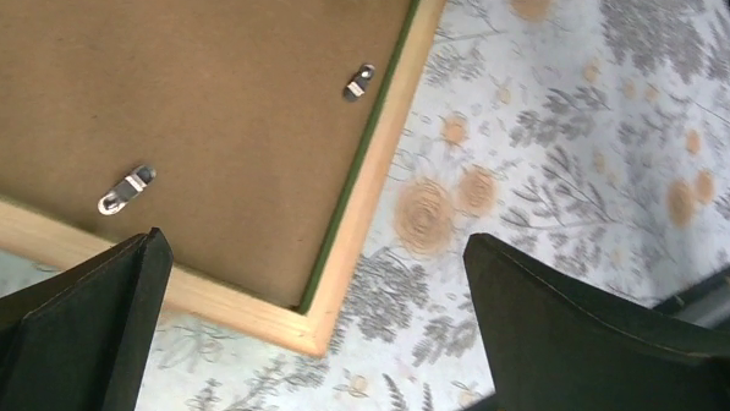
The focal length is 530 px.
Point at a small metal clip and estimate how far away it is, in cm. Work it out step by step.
Position in the image: (135, 182)
Endpoints: (102, 212), (151, 168)
Apparent size = sqrt((151 - 102)^2 + (212 - 168)^2) = 66 px
Real size: about 2.4 cm
Distance = focal length * real size / apparent size = 530 * 2.4 / 66 = 19.3 cm
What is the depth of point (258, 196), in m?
0.223
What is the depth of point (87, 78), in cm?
19.5
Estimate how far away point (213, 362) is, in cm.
22.3
